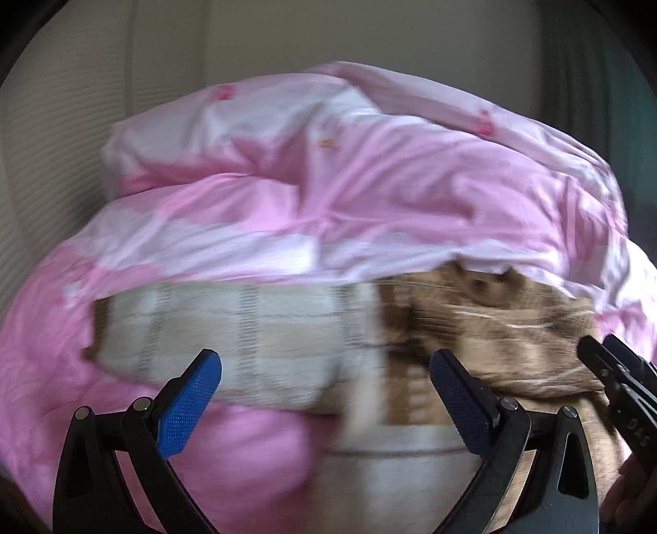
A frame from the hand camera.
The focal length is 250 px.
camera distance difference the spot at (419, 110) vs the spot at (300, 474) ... 26.6 centimetres.
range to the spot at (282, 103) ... 42.1 centimetres.
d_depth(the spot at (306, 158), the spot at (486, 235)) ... 8.8 centimetres.
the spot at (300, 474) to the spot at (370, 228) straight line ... 31.5 centimetres.
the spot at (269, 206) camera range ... 40.2 centimetres.
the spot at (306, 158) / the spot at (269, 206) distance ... 10.8 centimetres.
